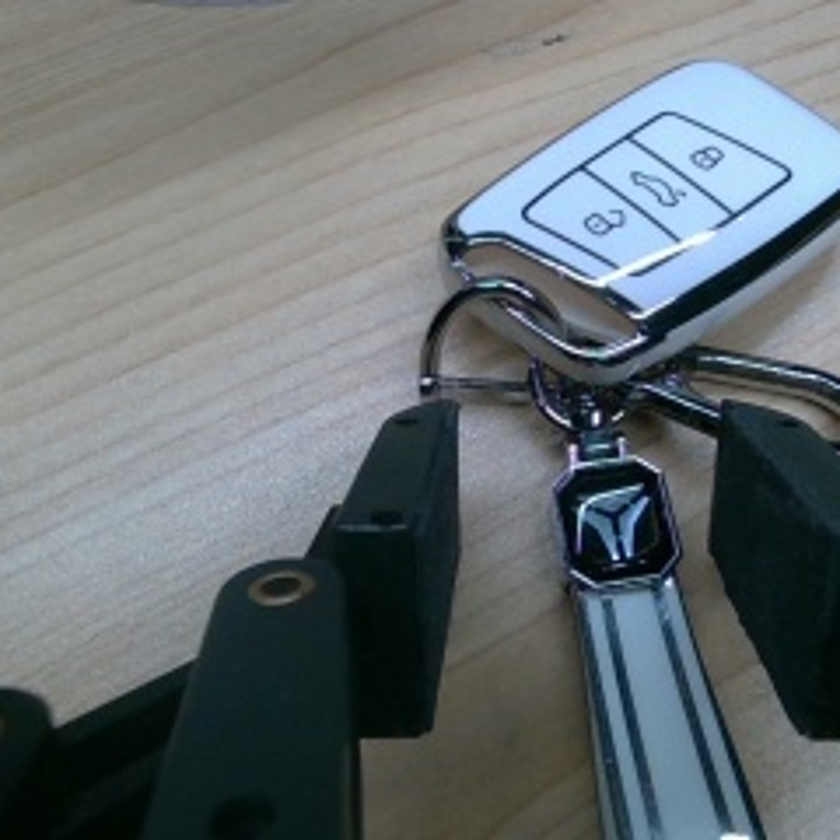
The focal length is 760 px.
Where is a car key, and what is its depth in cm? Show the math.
Location: (659, 218)
Edge pixels: (592, 120), (724, 318)
Span in the image = √((724 − 592)² + (318 − 120)²) = 238 px
Physical span ≈ 3.8 cm
Distance = focal length × physical span / span in the image = 760 × 3.8 / 238 = 12.1 cm
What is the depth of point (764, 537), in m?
0.082
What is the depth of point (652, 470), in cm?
11.0
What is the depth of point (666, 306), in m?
0.107
